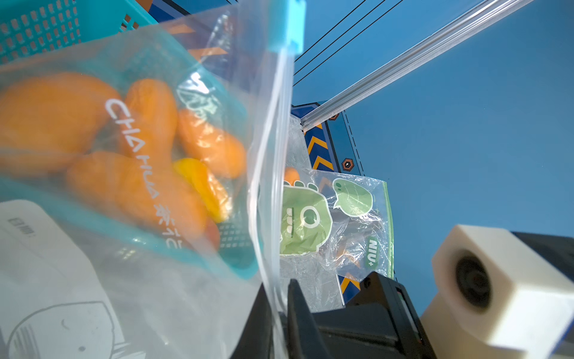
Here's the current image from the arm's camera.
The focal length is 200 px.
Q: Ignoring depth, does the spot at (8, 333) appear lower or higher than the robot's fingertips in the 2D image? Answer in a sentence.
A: In the 2D image, the spot at (8, 333) appears lower than the robot's fingertips.
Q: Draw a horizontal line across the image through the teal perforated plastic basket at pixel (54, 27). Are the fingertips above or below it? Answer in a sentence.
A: In the image, the fingertips are below the teal perforated plastic basket at pixel (54, 27).
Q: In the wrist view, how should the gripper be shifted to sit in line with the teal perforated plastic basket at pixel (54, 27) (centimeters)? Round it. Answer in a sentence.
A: The alignment correction needed for the teal perforated plastic basket at pixel (54, 27) in the tool frame is 26 cm left and 13 cm up.
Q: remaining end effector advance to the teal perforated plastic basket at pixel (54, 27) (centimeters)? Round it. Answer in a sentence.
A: Only counting the approach direction, the teal perforated plastic basket at pixel (54, 27) is forward of the fingertip plane by 22 cm.
